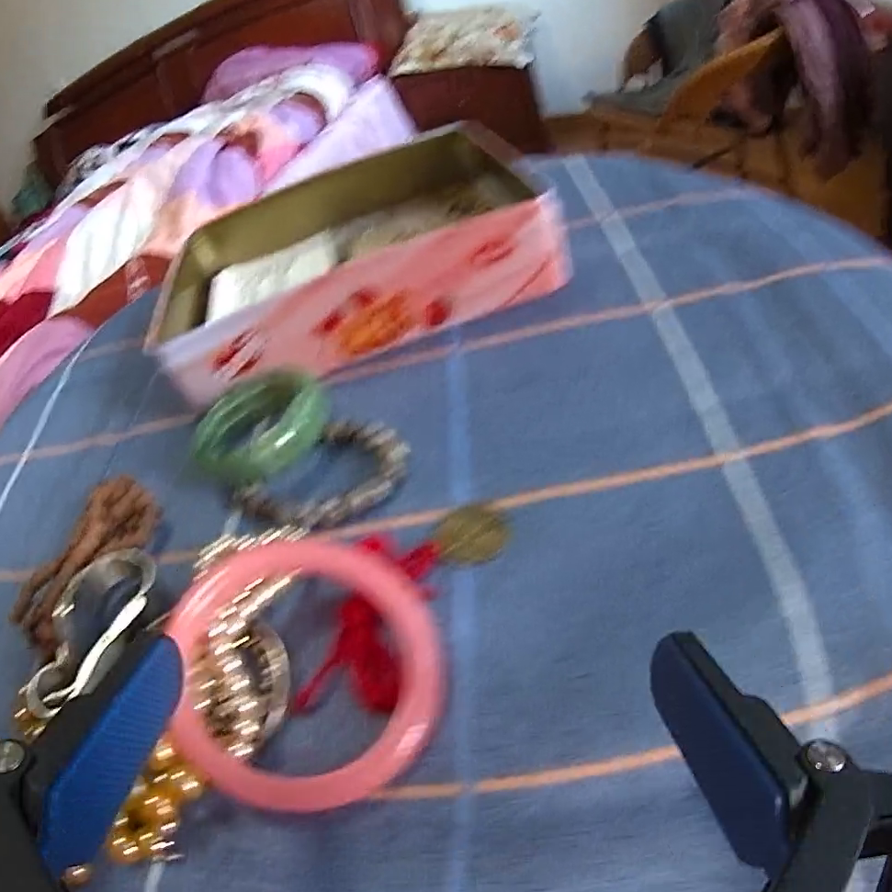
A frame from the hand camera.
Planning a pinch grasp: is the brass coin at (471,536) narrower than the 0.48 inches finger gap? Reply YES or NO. NO
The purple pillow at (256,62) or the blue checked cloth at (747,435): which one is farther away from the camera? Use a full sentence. Depth comparison of the purple pillow at (256,62) and the blue checked cloth at (747,435): the farther is the purple pillow.
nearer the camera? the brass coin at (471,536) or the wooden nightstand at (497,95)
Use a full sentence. For the brass coin at (471,536) versus the wooden nightstand at (497,95), closer to the camera is the brass coin.
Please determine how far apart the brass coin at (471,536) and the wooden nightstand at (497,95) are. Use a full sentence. Going straight from the brass coin at (471,536) to the wooden nightstand at (497,95) covers 2093 millimetres.
